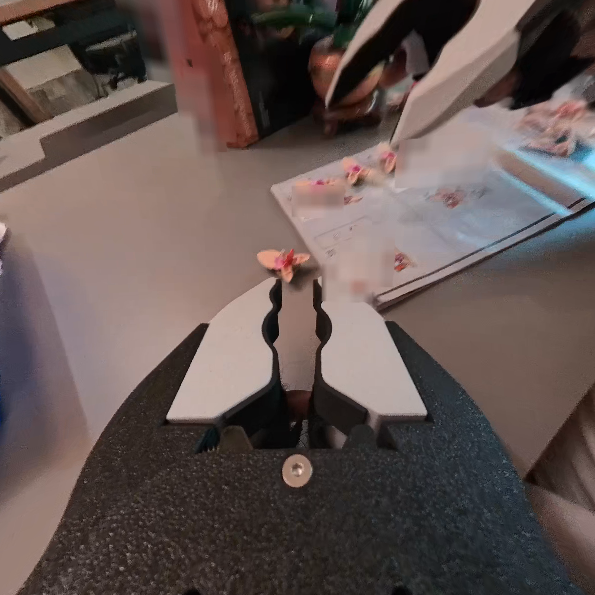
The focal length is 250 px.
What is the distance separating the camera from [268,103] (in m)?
0.300

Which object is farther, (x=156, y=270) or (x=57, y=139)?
(x=57, y=139)

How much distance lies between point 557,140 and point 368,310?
31.9 cm

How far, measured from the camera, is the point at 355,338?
0.087 meters

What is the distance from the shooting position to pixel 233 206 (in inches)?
10.28

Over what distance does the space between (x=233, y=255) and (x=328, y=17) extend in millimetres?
238

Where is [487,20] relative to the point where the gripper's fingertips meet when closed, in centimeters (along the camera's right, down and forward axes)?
(7.9, -10.6, -4.1)

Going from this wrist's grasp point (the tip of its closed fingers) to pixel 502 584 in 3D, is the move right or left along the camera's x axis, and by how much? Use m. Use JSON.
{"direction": "right", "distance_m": 0.030}

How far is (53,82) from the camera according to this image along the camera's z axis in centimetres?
290.1

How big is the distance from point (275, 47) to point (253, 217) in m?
0.191

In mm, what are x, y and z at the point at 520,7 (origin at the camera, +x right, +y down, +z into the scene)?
(87, -113, 97)

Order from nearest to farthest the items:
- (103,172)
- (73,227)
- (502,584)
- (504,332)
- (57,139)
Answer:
(502,584), (504,332), (73,227), (103,172), (57,139)

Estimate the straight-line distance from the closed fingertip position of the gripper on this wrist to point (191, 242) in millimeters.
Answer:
148

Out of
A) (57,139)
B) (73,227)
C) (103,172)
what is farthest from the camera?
(57,139)

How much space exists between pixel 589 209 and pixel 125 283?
1.300 ft

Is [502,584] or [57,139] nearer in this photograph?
[502,584]

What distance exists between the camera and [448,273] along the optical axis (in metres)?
0.187

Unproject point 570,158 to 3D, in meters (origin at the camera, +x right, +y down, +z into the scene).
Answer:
(0.256, -0.130, 0.234)

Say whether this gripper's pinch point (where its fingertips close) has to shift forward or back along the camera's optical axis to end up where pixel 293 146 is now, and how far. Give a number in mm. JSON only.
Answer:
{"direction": "forward", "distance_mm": 161}

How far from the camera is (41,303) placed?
0.224 meters

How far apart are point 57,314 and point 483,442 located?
296mm

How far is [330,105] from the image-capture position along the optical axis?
160 mm

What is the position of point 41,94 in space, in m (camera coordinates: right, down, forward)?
(-2.796, -2.221, 2.725)

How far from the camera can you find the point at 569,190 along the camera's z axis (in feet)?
0.702

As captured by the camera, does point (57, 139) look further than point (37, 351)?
Yes

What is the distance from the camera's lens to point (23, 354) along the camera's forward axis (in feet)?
0.647

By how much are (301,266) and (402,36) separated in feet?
0.493
